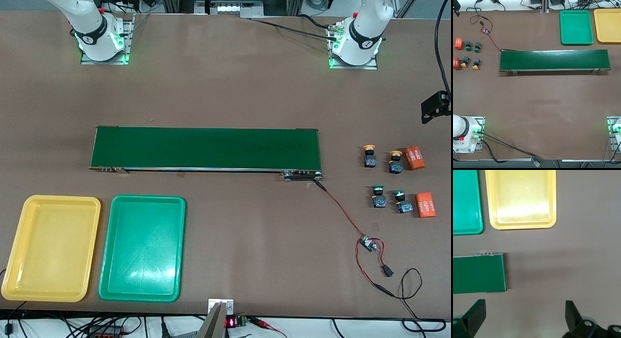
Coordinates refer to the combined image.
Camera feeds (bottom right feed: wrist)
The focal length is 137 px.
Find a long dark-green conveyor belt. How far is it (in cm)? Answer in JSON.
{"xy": [463, 274], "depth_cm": 53.3}
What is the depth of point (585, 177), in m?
0.537
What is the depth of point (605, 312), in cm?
64.8
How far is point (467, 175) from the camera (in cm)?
52.8
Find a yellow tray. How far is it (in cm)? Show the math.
Location: (522, 199)
Edges: (488, 199), (556, 198)
Apparent span = √((556 − 488)² + (199 − 198)²) = 68 px
Actual span ≈ 26.6 cm
Distance = focal length × actual span ÷ apparent span = 137 × 26.6 ÷ 68 = 53.6 cm
